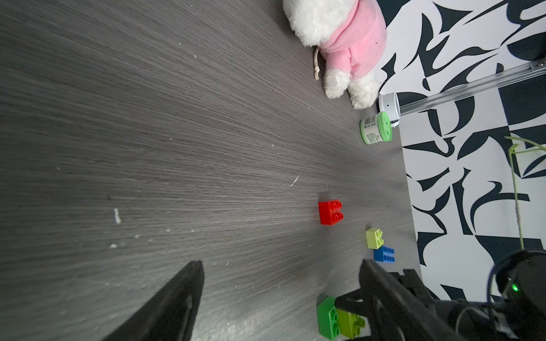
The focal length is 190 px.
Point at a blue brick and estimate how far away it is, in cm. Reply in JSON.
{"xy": [384, 253], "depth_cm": 39.9}
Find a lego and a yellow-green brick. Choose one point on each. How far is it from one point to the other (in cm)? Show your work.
Lego: pixel (330, 213), depth ~ 28.1 cm
Yellow-green brick: pixel (374, 233), depth ~ 38.6 cm
Gap in the image plane ~ 13.3 cm
Depth gap = 38.6 - 28.1 = 10.5 cm
Total distance = sqrt(gap in the image plane**2 + depth gap**2) = sqrt(13.3**2 + 10.5**2) = 16.9 cm
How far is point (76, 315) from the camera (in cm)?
10.9
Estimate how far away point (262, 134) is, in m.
0.235
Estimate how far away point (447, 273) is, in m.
0.666
